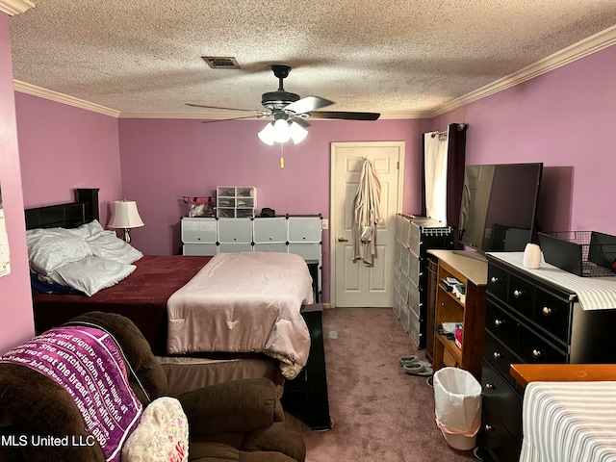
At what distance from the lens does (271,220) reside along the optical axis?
190 inches

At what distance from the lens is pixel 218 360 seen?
2.74m

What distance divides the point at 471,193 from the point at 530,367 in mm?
2112

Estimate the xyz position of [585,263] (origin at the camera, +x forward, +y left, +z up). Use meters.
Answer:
(2.00, -1.35, -0.16)

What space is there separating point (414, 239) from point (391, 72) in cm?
177

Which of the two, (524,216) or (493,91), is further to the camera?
(493,91)

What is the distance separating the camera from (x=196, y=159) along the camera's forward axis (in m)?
5.01

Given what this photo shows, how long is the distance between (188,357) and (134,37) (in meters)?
1.97

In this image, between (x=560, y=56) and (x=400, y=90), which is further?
(x=400, y=90)

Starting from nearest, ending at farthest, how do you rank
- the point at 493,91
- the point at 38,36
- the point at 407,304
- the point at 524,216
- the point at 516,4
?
1. the point at 516,4
2. the point at 38,36
3. the point at 524,216
4. the point at 493,91
5. the point at 407,304

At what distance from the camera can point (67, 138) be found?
12.8 feet

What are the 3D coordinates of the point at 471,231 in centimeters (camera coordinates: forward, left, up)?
(327, -130, 0)

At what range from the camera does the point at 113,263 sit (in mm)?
3445

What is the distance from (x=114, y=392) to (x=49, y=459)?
0.39 m

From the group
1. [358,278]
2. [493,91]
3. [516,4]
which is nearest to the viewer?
[516,4]

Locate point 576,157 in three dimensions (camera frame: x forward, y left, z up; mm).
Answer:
(2289, -1492, 410)

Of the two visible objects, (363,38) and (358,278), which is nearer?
(363,38)

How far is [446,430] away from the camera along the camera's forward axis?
8.30ft

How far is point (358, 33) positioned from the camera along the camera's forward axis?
205cm

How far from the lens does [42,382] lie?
133cm

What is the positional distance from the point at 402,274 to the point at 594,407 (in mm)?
3412

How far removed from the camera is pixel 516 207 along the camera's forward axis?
264 centimetres

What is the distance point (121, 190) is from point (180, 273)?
2033 millimetres
